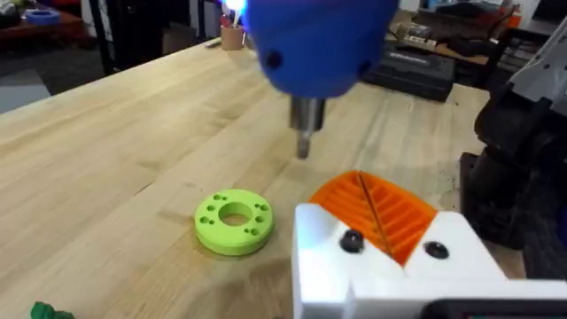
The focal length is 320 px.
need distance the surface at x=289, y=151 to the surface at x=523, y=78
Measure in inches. About 11.9in
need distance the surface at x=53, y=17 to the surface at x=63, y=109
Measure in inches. About 64.5in
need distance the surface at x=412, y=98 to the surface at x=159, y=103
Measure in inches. About 20.7in
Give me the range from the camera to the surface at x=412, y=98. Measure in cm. About 71.1cm
